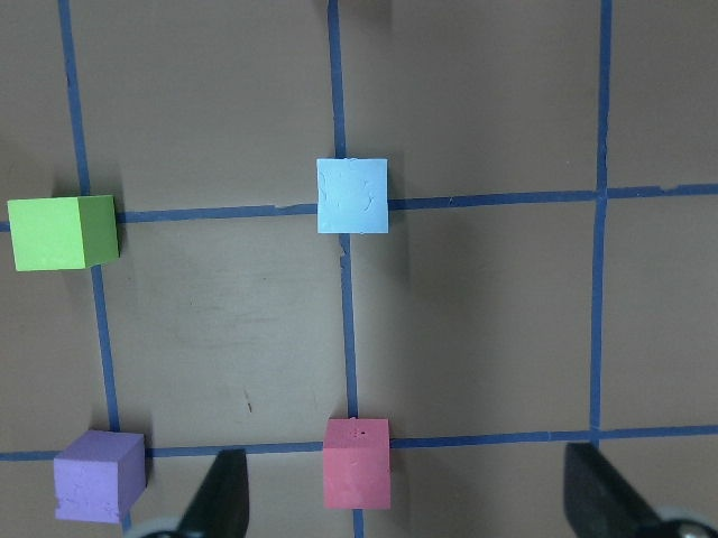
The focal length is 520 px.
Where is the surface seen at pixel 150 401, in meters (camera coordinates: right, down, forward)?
(-0.215, 0.135, 0.524)

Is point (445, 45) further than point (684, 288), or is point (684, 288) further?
point (684, 288)

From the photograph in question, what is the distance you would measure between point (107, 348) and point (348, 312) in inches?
9.58

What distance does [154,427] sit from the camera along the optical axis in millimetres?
528

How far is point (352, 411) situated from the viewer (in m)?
0.52

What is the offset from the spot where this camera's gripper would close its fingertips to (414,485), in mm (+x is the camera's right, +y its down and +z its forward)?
(40, 166, 373)

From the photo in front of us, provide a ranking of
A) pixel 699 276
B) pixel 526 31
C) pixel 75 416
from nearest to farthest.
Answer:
1. pixel 526 31
2. pixel 699 276
3. pixel 75 416

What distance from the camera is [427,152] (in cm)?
48.2

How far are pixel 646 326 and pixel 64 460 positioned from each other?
0.56m

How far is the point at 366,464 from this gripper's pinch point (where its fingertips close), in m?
0.34

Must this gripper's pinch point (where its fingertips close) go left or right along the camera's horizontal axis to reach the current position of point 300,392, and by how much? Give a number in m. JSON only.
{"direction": "left", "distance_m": 0.076}

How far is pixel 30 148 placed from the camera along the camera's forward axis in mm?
486

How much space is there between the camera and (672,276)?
0.50 metres

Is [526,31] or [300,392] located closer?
[526,31]

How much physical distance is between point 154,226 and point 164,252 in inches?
1.03

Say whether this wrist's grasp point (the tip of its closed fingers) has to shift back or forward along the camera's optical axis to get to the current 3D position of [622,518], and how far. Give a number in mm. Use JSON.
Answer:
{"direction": "back", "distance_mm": 48}

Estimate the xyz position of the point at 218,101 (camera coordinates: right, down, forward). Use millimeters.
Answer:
(-134, -154, 477)

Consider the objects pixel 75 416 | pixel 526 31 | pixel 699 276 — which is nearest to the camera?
pixel 526 31

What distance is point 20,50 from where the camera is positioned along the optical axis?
472mm

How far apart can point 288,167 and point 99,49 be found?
201mm

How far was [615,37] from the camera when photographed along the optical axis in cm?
46.3

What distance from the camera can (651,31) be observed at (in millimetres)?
462

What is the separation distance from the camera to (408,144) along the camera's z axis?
0.48 m

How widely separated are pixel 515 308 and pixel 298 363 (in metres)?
0.22

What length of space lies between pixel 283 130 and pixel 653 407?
0.45m

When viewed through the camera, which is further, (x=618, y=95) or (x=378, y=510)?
(x=378, y=510)

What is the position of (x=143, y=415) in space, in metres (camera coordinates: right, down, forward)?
(-0.224, 0.150, 0.527)
